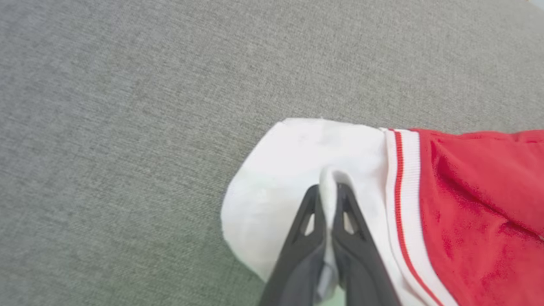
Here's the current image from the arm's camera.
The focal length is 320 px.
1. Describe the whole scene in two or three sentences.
A red and white piece of fabric lies on a plain grey, finely textured surface. Two dark gripper fingers reach in from the bottom edge, with a fold of the white fabric between their tips.
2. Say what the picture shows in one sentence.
The picture shows a dark two-fingered gripper at the white part of a red and white cloth item on a grey surface.
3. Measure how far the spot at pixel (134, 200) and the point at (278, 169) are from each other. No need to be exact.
Roughly 0.06 meters.
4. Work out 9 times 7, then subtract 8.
55
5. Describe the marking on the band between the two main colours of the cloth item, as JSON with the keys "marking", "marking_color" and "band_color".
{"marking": "stripe", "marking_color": "red", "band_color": "white"}
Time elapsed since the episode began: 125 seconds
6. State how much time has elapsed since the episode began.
125 seconds
